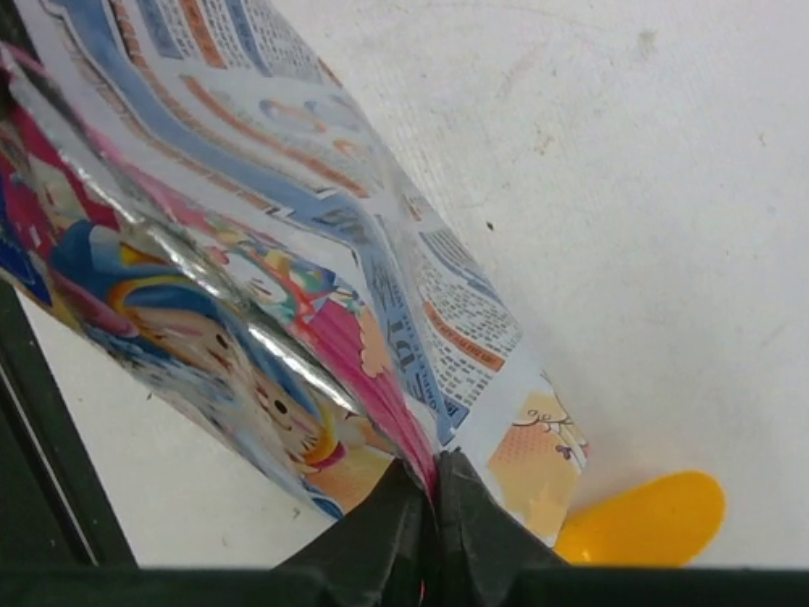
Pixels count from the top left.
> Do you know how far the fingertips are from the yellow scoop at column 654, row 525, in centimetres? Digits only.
28.0
